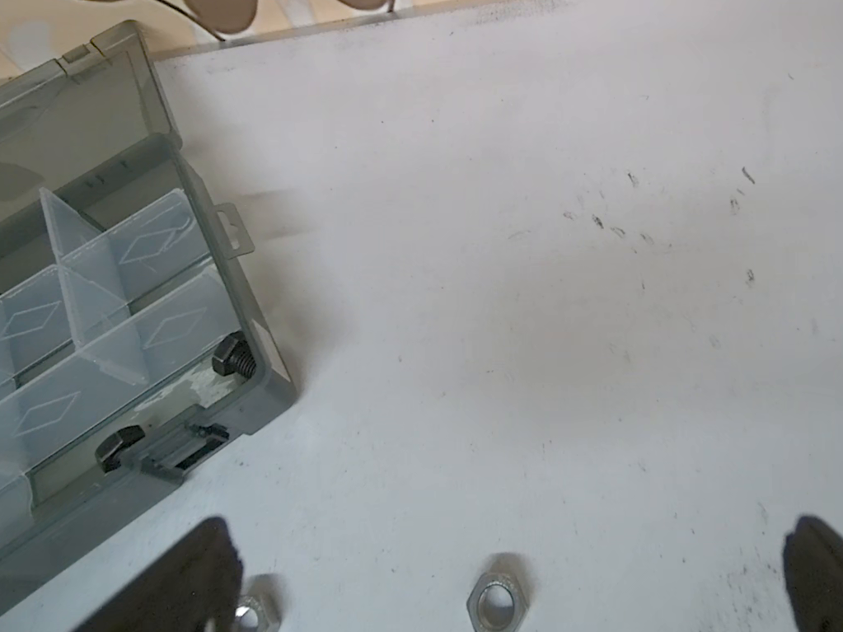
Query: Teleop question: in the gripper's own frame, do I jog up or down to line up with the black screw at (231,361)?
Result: down
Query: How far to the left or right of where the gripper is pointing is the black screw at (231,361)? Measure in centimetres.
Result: left by 15.9 centimetres
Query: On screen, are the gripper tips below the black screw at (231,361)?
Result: yes
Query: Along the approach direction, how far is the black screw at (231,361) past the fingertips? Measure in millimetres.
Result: 190 millimetres
